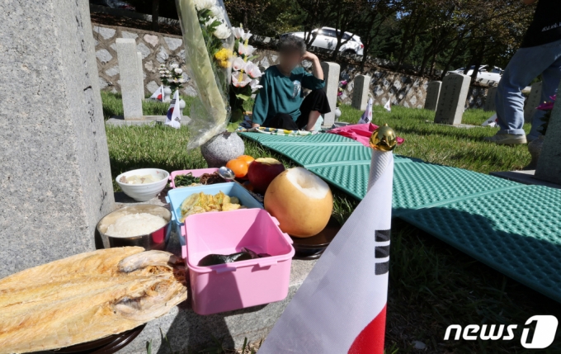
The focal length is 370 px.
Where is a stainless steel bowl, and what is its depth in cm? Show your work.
Location: (139, 240)
Opposite edges: (97, 228), (171, 227)
Size in the image = sqrt((171 - 97)^2 + (228 - 227)^2) = 74 px
Physical size ≈ 11.1 cm
Depth = focal length * physical size / size in the image = 370 * 11.1 / 74 = 55.5 cm
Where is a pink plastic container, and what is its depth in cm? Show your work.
Location: (241, 272)
Opposite edges: (187, 265), (293, 255)
Size in the image = sqrt((293 - 187)^2 + (265 - 255)^2) = 106 px
Physical size ≈ 13.9 cm
Depth = focal length * physical size / size in the image = 370 * 13.9 / 106 = 48.5 cm
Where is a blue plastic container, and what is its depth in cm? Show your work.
Location: (211, 190)
Opposite edges: (170, 205), (248, 192)
Size in the image = sqrt((248 - 170)^2 + (205 - 192)^2) = 79 px
Physical size ≈ 14.7 cm
Depth = focal length * physical size / size in the image = 370 * 14.7 / 79 = 68.8 cm
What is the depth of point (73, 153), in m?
0.504
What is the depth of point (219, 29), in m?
0.794
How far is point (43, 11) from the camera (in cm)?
45.0
